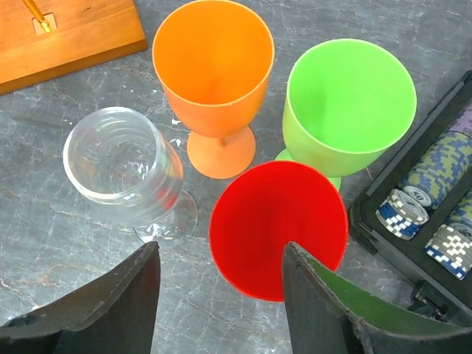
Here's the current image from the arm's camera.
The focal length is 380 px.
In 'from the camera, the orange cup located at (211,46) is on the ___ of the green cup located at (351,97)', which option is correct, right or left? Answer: Left
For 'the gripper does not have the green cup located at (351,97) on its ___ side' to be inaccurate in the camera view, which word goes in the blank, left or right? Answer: Right
